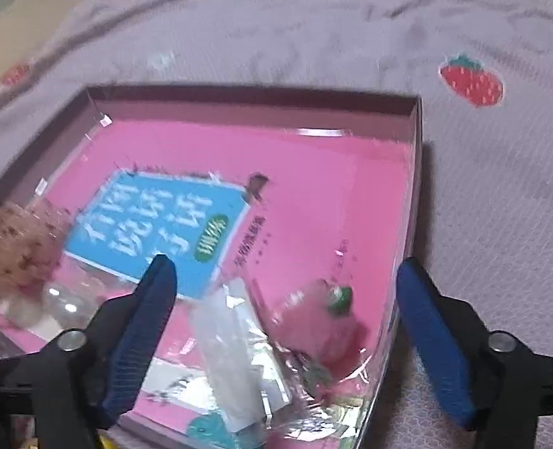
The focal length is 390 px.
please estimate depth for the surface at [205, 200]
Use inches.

10.0 inches

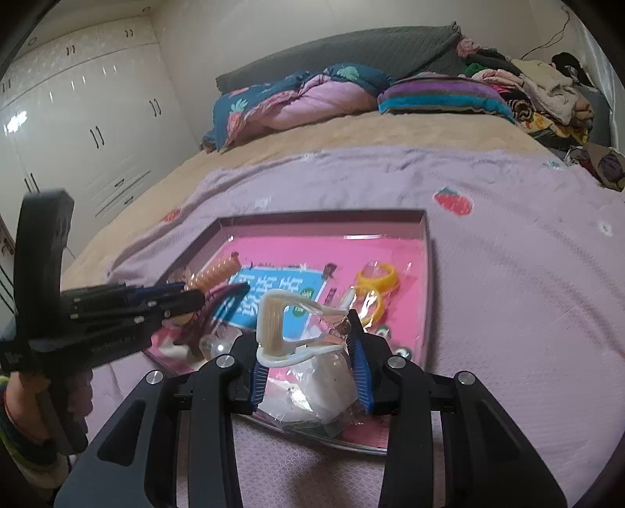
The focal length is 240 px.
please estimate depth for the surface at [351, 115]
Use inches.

40.4 inches

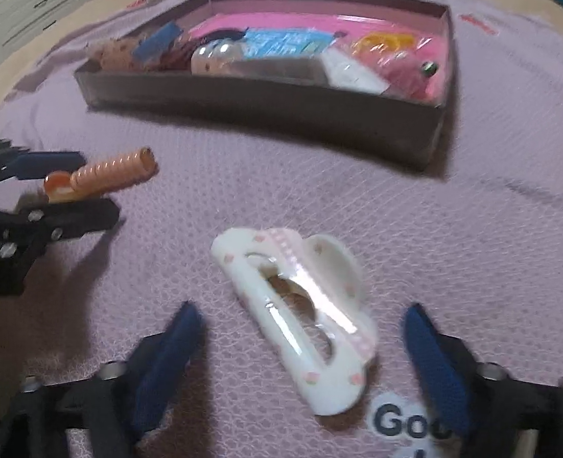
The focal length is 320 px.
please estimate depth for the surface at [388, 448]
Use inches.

3.4 inches

